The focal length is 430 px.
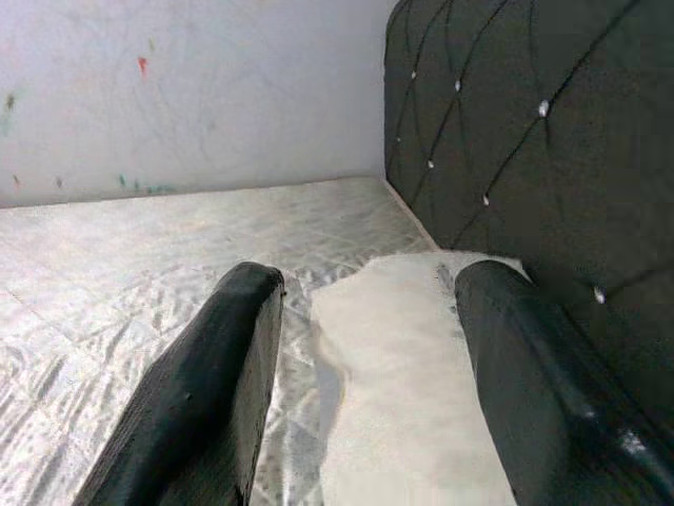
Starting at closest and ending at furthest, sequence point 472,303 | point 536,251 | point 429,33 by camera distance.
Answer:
1. point 472,303
2. point 536,251
3. point 429,33

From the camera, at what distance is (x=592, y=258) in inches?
19.12

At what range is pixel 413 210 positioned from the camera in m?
1.112

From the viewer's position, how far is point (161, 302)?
0.818 meters

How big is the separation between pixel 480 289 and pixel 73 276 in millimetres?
1019

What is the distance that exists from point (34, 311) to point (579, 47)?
97.1cm

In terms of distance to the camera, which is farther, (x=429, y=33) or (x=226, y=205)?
(x=226, y=205)

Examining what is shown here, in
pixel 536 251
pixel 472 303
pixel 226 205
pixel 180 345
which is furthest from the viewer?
pixel 226 205

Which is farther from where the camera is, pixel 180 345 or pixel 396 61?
pixel 396 61

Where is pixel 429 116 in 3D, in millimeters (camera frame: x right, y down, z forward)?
(198, -289, 930)

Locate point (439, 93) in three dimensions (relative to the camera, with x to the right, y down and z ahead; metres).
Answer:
(0.204, -0.313, 0.858)

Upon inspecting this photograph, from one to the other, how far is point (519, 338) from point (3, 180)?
1.616 m

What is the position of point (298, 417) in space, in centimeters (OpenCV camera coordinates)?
(-5.3, 22.5, 57.0)

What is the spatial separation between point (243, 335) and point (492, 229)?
69.5 centimetres

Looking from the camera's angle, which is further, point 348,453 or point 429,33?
point 429,33

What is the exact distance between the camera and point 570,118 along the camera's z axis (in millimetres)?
494

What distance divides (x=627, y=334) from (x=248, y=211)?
0.950 m

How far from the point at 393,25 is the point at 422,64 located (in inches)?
10.59

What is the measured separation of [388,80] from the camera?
4.003ft

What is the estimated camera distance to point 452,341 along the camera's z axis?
17.18 inches

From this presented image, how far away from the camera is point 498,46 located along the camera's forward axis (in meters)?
0.625

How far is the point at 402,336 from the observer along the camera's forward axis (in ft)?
1.523

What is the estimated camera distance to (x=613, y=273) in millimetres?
456
